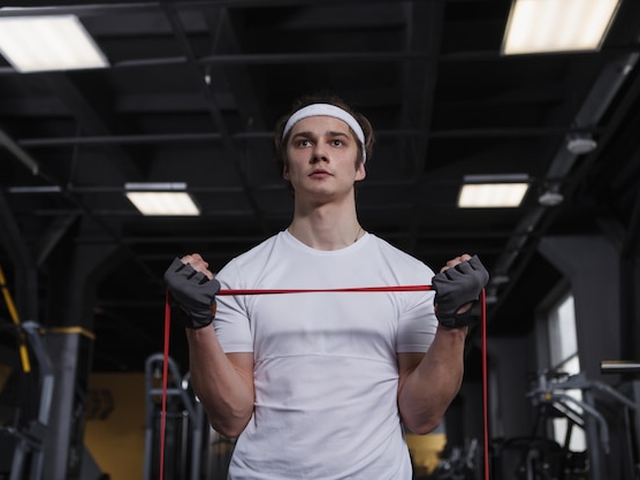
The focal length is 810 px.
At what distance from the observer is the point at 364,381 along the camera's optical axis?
1.22 metres

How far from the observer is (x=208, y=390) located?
46.9 inches

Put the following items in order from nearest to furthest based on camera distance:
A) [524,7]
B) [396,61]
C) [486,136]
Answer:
[524,7] → [396,61] → [486,136]

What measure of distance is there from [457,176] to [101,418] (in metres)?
9.40

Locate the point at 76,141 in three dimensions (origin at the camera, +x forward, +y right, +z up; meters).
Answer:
(5.62, -1.68, 0.68)

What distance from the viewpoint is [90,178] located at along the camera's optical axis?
21.5 feet

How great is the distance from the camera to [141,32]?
4.87 metres

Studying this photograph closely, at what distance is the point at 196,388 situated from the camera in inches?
48.2

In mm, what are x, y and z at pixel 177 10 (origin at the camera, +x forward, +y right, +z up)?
(4482, -782, 1260)

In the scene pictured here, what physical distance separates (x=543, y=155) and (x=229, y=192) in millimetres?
2593

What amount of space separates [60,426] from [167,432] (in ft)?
3.97

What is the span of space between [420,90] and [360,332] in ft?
12.9

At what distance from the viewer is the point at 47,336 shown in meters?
7.27

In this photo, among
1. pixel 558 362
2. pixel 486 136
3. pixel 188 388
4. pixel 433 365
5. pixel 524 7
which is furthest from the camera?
pixel 558 362

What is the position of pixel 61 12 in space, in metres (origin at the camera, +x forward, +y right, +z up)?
(3.98, -1.26, 1.11)

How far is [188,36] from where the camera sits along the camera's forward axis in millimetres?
4869

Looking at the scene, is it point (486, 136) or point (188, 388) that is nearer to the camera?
point (486, 136)

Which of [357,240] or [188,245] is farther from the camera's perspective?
[188,245]

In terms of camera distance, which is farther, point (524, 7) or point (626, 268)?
point (626, 268)

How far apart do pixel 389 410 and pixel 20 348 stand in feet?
17.8

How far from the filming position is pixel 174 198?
6618 mm

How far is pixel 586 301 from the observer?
7300 millimetres

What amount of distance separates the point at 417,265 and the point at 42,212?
244 inches
